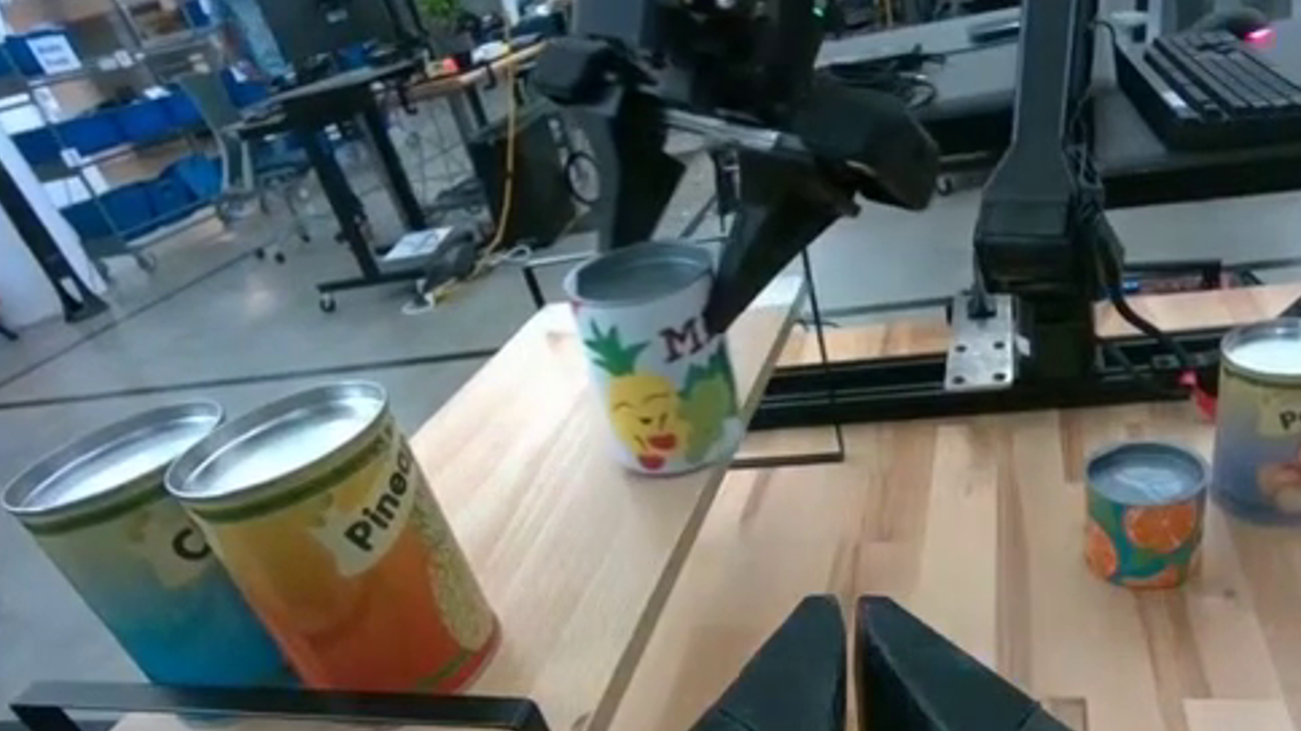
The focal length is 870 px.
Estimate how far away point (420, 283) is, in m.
3.797
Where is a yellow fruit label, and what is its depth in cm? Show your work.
Location: (654, 364)
Edges: (607, 400), (728, 361)
Span in pixels = sqrt((728 - 607)^2 + (400 - 361)^2) = 127 px
Real span ≈ 5.4 cm
Depth = focal length * real span / span in pixels = 870 * 5.4 / 127 = 37.0 cm
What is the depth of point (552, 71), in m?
0.379
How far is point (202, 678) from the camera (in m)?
0.301
